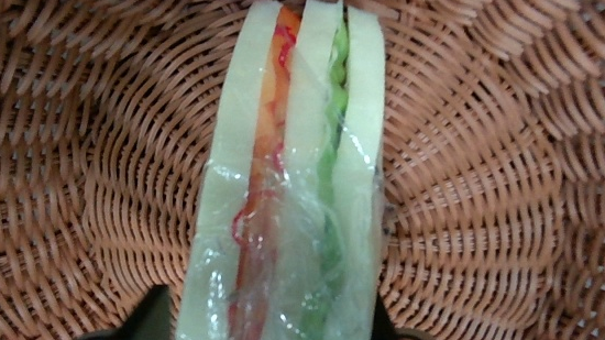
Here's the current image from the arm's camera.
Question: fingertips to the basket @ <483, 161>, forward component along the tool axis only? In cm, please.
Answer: 1.4

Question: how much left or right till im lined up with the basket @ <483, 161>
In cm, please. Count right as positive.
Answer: 8.2

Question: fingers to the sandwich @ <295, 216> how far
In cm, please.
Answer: 6.8

